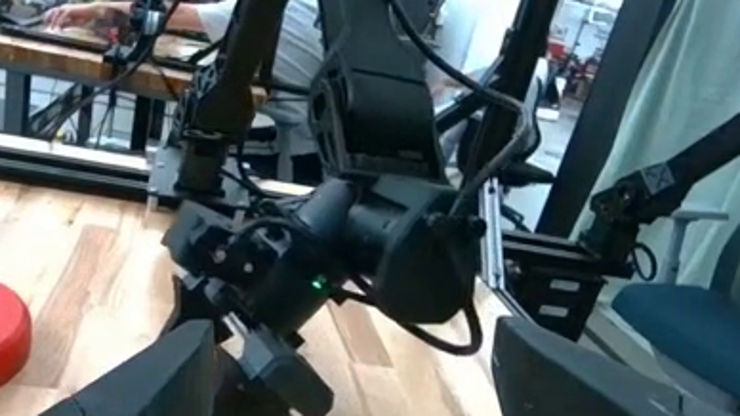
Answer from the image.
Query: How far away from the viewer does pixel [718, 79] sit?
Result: about 261.6 cm
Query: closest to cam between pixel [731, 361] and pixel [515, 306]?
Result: pixel [515, 306]
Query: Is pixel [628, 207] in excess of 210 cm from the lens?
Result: no
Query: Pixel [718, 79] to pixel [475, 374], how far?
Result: about 250.1 cm
